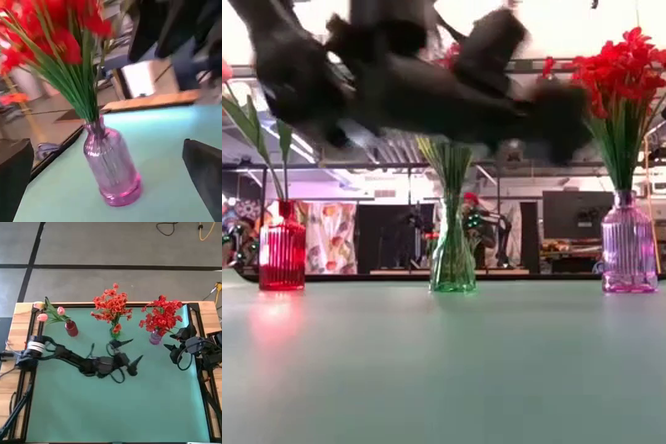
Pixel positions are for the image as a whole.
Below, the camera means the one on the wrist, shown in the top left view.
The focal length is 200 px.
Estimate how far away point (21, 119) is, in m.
4.453
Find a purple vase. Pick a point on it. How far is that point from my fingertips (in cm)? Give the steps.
Where the fingertips would meet: pixel (110, 147), depth ≈ 11.0 cm
Purple vase: pixel (112, 163), depth ≈ 27.8 cm
Ahead = object depth - fingertip depth = 27.8 - 11.0 = 16.8 cm
Right of the fingertips ≈ 1.9 cm
Down from the fingertips ≈ 5.2 cm
Straight-line distance = √(ahead² + right² + down²) = √(16.8² + 1.9² + 5.2²) = 17.7 cm
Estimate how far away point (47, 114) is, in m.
4.110
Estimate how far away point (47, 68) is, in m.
0.201
